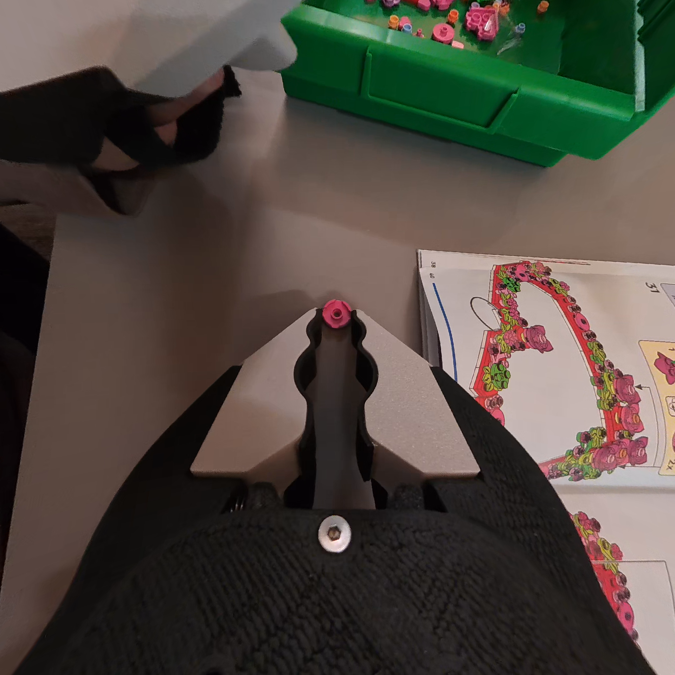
| spatial distance the open instruction booklet at 547,365 to the green bin at 438,84 (centimeters) | 15.2 |
| spatial distance pixel 390,283 to the grey table at 255,219 (centimeters) | 8.8 |
| spatial distance pixel 88,341 to pixel 444,283 (centimeters) | 19.0 |
| spatial distance pixel 328,385 to pixel 672,325 (centimeters) | 19.4 |
| spatial distance pixel 528,379 to pixel 635,12 (centimeters) | 21.3 |
| further back: the open instruction booklet at 547,365 or the grey table at 255,219 | grey table |
| pixel 328,385 depth estimate (centimeters) | 14.8 |
| measured depth of the green bin at 438,84 (centimeters) | 14.5 |
